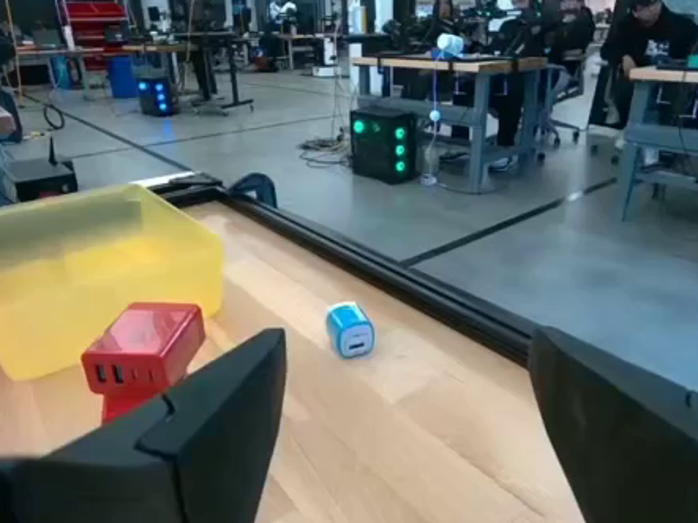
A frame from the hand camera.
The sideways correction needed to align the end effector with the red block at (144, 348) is 12.7 cm to the left.
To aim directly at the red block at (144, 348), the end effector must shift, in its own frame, down.
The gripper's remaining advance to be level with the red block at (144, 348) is 13.9 cm.
